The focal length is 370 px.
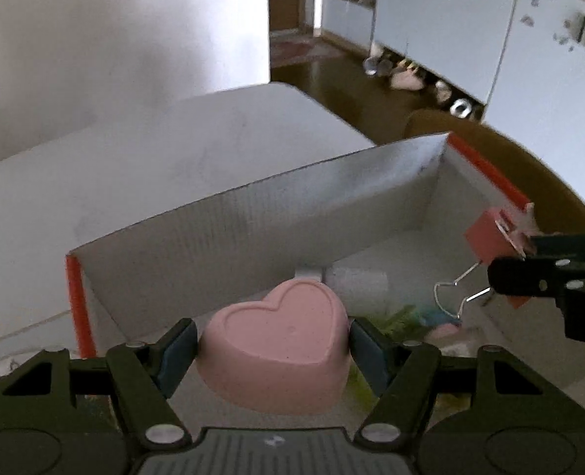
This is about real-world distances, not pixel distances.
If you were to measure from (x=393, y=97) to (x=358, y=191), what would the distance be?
208.5 cm

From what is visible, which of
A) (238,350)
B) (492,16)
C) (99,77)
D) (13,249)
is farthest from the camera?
(492,16)

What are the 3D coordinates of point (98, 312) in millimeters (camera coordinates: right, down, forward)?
(-114, 44, 189)

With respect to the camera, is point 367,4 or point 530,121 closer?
point 530,121

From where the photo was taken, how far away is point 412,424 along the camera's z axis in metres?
0.06

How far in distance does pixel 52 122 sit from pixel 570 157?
6.599 feet

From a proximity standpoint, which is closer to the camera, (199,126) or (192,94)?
(199,126)

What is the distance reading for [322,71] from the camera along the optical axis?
224.3 cm

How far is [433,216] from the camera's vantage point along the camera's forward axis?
305mm

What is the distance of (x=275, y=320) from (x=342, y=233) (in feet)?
0.55

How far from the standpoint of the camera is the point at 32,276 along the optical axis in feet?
1.00

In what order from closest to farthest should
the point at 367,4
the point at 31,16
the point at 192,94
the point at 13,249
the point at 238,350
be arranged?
1. the point at 238,350
2. the point at 13,249
3. the point at 31,16
4. the point at 192,94
5. the point at 367,4

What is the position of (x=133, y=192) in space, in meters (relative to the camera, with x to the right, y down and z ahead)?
(-0.172, -0.049, 0.367)

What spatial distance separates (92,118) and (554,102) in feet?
5.96

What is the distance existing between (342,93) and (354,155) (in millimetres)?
2007

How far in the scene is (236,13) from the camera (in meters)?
0.88

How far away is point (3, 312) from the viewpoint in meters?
0.27

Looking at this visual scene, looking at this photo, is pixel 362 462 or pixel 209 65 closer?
pixel 362 462

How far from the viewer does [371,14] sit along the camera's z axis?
2.00 meters

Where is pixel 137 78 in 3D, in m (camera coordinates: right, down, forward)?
(-0.431, -0.448, 0.885)

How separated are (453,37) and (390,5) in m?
0.49

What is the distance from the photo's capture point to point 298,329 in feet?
0.40

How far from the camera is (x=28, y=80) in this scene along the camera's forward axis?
2.362 feet
